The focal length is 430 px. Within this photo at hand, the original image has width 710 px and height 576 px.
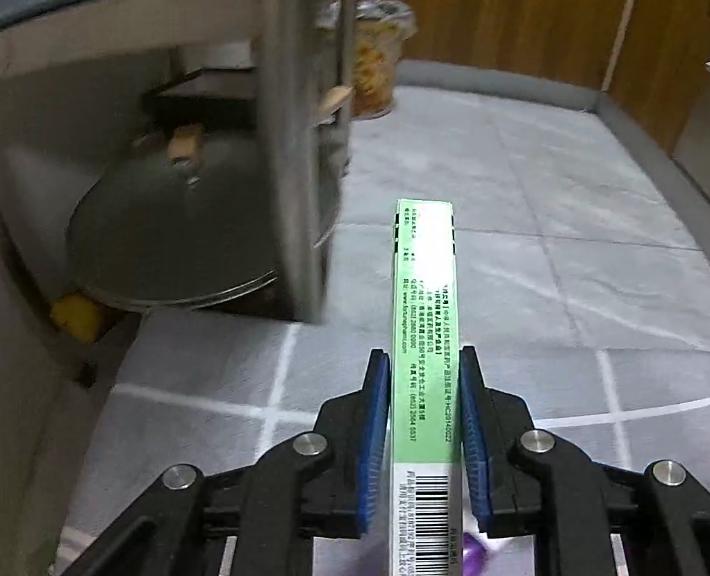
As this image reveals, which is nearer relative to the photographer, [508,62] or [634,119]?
[634,119]

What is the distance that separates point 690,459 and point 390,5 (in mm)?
1175

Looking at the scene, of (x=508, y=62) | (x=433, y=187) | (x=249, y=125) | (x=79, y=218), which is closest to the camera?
(x=79, y=218)

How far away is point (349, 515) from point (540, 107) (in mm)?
1489

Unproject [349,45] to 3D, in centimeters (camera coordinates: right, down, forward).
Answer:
(-2.3, -44.1, 69.4)

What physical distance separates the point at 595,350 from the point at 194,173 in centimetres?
42.3

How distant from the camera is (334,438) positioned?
85 millimetres

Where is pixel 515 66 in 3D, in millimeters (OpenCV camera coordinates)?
(506, -725, 1192)

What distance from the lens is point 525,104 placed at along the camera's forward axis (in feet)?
4.165

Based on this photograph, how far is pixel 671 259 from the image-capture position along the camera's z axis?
0.742 m

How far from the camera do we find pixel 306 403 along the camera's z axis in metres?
0.282

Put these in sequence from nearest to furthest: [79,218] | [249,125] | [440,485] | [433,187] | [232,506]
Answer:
1. [232,506]
2. [440,485]
3. [79,218]
4. [249,125]
5. [433,187]

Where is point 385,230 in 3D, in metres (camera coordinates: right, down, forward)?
(0.056, -0.104, 0.774)

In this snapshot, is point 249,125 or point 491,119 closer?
point 249,125

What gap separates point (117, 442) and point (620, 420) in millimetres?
362

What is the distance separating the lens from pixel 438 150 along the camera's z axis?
0.997 metres

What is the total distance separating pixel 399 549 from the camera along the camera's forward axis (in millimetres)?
90

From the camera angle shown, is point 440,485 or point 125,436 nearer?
point 440,485

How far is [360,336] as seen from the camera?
12.63 inches

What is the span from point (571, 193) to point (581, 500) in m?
0.987

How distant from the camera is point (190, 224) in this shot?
0.414 m

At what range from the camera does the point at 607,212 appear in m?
0.846

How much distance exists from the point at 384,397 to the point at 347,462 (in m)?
0.029
